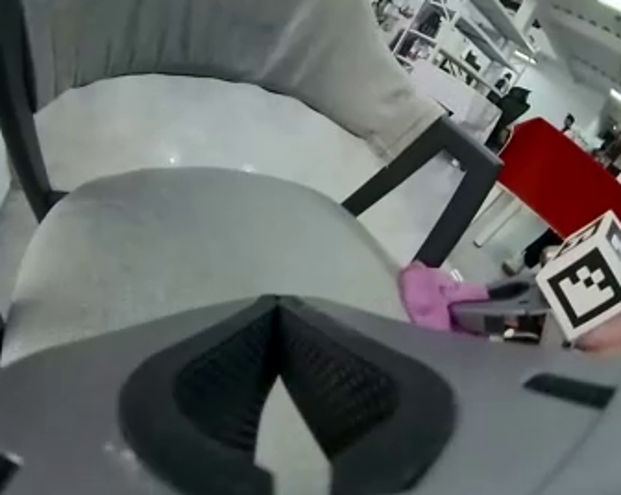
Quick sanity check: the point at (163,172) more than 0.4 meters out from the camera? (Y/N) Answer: N.
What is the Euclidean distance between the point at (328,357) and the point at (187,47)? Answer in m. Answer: 0.364 meters.
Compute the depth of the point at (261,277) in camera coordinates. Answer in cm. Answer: 27.8 centimeters.
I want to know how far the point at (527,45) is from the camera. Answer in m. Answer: 2.776 meters.
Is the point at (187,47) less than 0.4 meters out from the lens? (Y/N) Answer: Y.
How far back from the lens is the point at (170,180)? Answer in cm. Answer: 30.2 centimeters.
